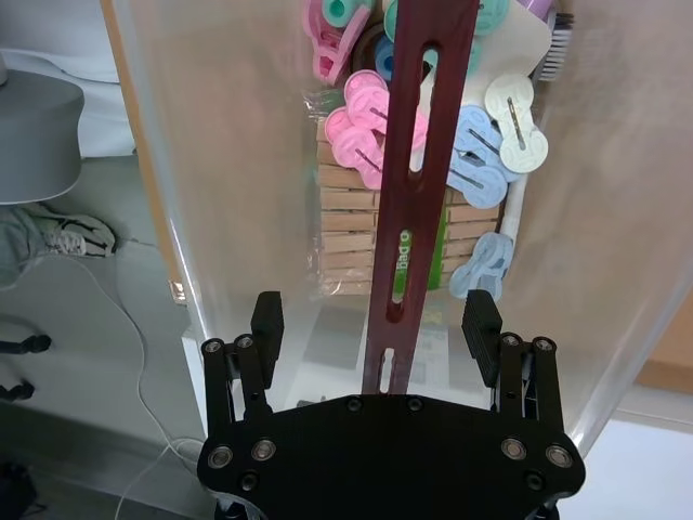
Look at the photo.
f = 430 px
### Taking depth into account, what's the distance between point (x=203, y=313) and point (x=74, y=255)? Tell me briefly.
Best guess: 106.2 cm.

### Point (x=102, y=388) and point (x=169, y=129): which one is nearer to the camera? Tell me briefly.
Point (x=169, y=129).

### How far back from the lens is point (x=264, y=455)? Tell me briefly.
Roughly 10.9 cm.

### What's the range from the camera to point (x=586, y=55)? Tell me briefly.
Approximately 23.3 cm.

